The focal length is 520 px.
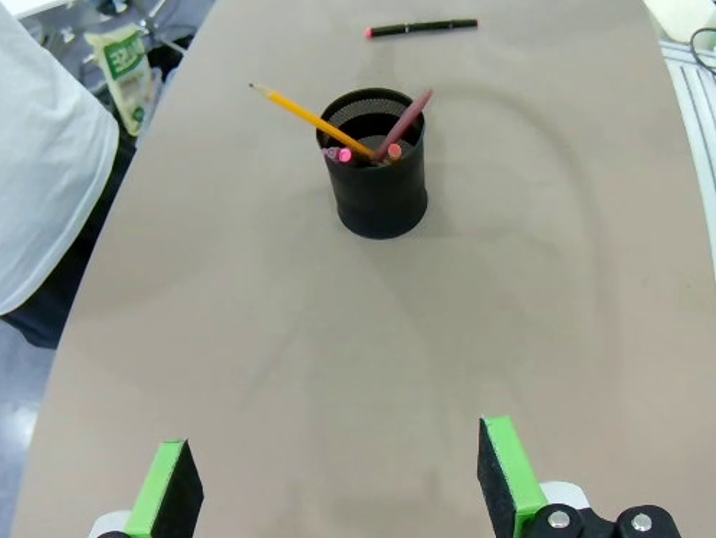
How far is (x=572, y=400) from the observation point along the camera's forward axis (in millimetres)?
370

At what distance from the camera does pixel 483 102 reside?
1.690 ft

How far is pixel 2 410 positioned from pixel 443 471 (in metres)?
1.73

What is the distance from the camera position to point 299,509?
0.36m

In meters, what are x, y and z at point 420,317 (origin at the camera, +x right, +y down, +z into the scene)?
(0.051, 0.039, 0.419)

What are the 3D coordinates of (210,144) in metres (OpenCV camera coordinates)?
(-0.157, -0.135, 0.537)

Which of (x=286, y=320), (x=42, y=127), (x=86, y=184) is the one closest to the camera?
(x=286, y=320)

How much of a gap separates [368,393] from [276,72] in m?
0.39

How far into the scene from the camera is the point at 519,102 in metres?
0.51

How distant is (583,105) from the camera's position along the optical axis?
50.0cm

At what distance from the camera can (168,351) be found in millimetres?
433

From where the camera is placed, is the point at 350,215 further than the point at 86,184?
No

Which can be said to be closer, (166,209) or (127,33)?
(166,209)

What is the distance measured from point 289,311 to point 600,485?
0.941ft

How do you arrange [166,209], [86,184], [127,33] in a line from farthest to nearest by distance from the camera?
1. [127,33]
2. [86,184]
3. [166,209]

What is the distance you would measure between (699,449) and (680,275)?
0.499 ft

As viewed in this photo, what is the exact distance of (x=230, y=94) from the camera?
22.49 inches

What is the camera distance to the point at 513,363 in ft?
1.28

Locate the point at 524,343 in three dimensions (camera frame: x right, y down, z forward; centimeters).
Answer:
(13.2, 5.7, 39.7)

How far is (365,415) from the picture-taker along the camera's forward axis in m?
0.39

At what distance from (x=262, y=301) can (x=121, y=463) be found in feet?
0.62

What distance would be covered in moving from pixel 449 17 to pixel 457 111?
6.47 inches

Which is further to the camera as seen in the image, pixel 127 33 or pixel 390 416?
pixel 127 33
